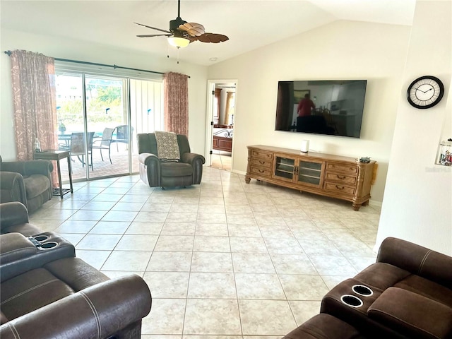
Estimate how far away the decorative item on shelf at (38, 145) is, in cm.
428.9
